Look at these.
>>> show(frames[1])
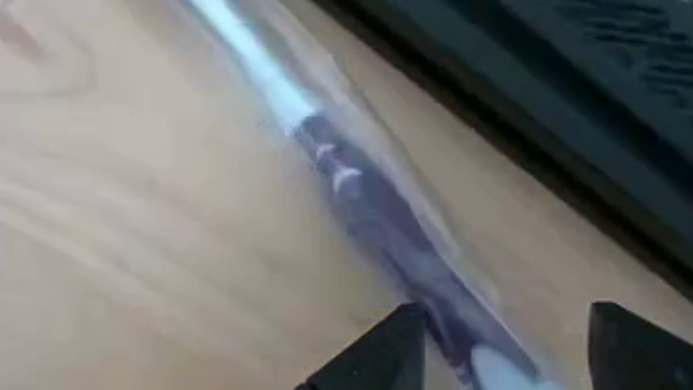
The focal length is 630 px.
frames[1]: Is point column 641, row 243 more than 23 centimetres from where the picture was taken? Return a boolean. false
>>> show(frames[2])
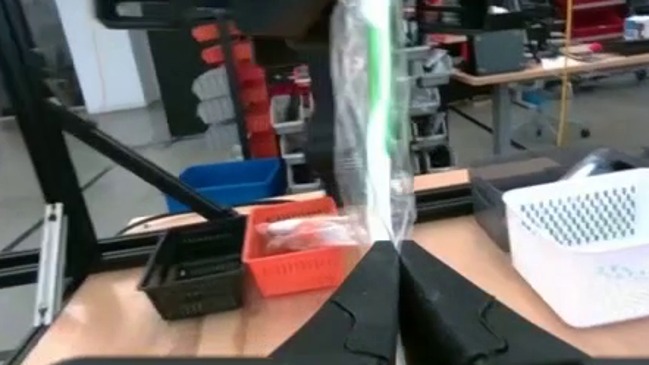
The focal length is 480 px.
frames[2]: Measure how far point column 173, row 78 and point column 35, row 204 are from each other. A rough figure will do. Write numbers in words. one hundred thirty-seven centimetres
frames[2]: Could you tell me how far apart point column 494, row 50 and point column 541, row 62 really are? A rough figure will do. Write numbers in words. twenty-seven centimetres
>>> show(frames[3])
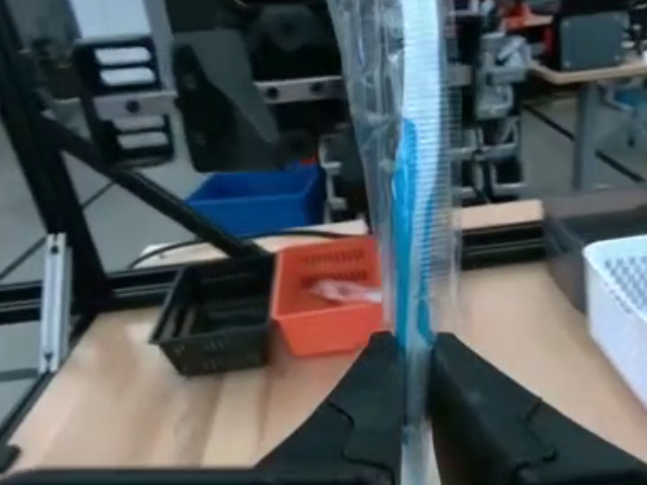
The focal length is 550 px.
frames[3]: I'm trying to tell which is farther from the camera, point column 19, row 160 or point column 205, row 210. point column 205, row 210
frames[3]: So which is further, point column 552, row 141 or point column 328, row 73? point column 552, row 141
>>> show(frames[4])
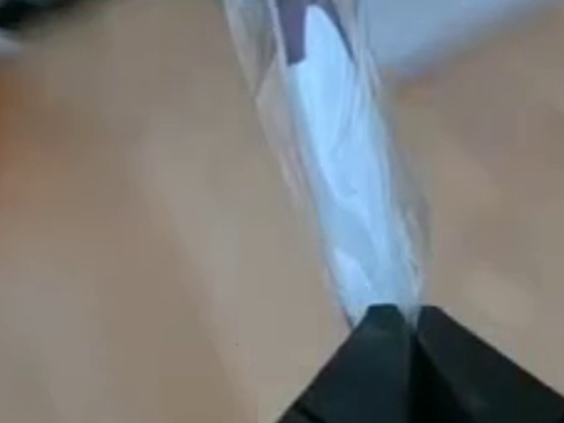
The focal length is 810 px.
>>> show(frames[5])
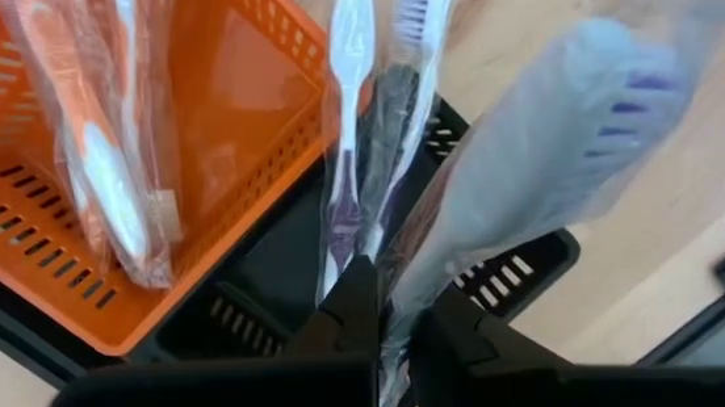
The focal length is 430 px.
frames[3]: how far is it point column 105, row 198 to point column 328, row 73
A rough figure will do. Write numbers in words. three hundred seventy centimetres
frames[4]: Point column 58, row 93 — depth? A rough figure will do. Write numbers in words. fifty-two centimetres
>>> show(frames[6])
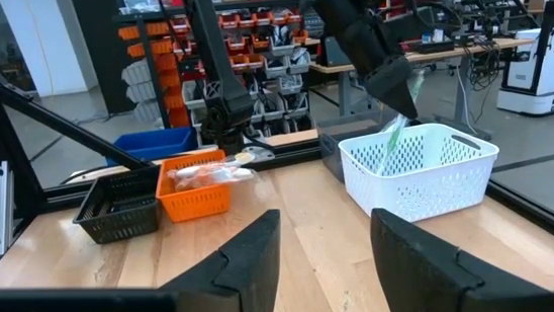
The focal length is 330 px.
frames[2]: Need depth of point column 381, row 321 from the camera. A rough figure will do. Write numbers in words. seven centimetres
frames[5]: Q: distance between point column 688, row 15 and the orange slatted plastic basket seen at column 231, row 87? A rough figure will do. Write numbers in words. twenty-three centimetres
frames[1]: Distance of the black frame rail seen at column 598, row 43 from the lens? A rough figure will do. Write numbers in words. eleven centimetres
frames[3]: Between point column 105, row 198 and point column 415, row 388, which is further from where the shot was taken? point column 105, row 198
